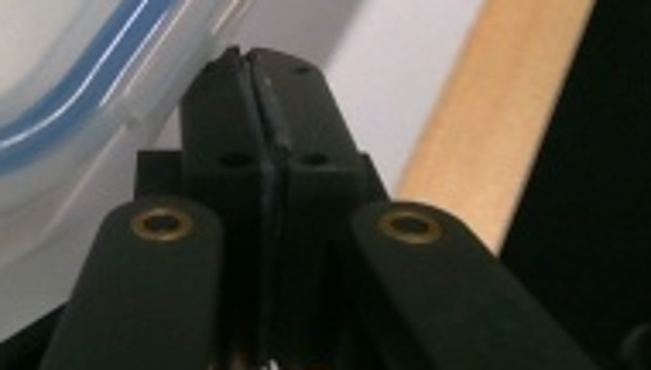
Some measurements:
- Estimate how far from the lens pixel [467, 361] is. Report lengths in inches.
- 2.5 inches
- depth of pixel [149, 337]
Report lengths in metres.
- 0.061 metres
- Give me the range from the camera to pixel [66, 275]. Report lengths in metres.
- 0.121 metres
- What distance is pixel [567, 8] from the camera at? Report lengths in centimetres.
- 21.5 centimetres
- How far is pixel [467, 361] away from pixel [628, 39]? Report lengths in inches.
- 12.0 inches
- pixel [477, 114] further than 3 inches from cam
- Yes
